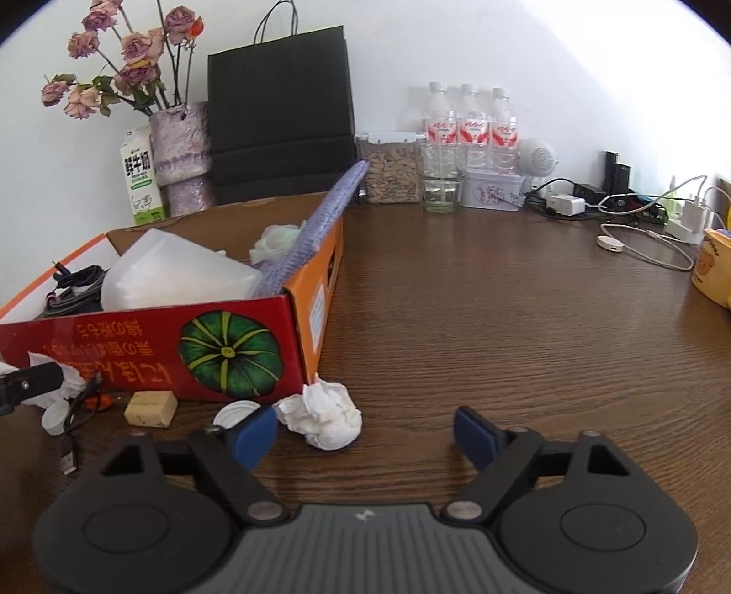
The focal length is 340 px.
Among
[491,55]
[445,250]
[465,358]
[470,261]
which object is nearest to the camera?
[465,358]

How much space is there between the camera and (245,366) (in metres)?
0.169

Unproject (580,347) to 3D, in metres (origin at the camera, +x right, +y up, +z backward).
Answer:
(0.157, -0.013, -0.213)

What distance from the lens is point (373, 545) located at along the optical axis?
0.155ft

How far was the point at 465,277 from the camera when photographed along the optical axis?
1.019 feet

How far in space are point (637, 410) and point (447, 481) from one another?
0.443 feet

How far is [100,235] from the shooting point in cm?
33.7

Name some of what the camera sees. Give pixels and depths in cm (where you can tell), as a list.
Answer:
- yellowish block (151, 409): 17.0 cm
- black plug (68, 458)

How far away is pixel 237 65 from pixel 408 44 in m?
0.317

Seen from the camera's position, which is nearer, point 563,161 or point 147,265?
point 147,265

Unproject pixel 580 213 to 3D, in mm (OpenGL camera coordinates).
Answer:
(391, 214, -506)

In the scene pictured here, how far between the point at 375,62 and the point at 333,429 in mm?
651

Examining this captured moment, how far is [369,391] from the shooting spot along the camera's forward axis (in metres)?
0.196

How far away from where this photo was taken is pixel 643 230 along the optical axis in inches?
18.04

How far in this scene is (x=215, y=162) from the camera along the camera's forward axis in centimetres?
50.8

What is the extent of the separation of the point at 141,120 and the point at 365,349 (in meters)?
0.765

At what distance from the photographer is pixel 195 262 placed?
0.178 metres

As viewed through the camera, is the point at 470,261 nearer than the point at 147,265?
No
